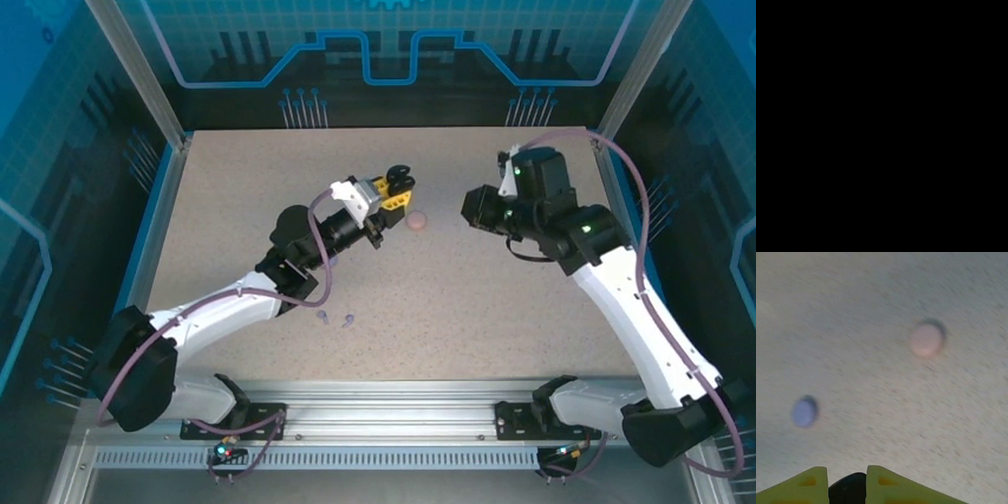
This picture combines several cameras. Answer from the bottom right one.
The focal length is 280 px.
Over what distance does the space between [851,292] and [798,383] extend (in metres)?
0.194

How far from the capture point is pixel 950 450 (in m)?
0.375

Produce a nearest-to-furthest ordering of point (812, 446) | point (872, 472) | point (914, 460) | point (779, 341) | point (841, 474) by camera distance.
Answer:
point (872, 472) → point (914, 460) → point (841, 474) → point (812, 446) → point (779, 341)

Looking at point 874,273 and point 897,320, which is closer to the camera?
point 897,320

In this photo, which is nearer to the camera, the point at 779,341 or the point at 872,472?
the point at 872,472

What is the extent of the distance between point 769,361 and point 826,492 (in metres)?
0.544

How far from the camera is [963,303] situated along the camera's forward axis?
0.415m

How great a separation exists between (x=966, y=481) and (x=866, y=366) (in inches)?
8.55

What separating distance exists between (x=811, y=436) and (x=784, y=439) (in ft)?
0.206

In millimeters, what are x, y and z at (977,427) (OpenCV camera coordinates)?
(116, 61, 368)

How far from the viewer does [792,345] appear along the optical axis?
1.793 ft

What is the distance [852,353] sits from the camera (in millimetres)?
478

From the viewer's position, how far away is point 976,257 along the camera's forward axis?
16.63 inches

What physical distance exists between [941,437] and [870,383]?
134 mm

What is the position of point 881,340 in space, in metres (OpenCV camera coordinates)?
(-0.002, -0.061, 0.460)

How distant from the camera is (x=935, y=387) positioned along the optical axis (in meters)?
0.403

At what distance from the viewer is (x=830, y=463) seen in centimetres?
44.6

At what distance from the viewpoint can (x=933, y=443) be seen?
1.267 ft

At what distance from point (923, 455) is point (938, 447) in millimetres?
22

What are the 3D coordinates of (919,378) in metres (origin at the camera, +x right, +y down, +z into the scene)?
(0.052, 0.002, 0.416)

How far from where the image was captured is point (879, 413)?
0.430 meters

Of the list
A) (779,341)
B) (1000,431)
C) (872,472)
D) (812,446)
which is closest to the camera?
(872,472)
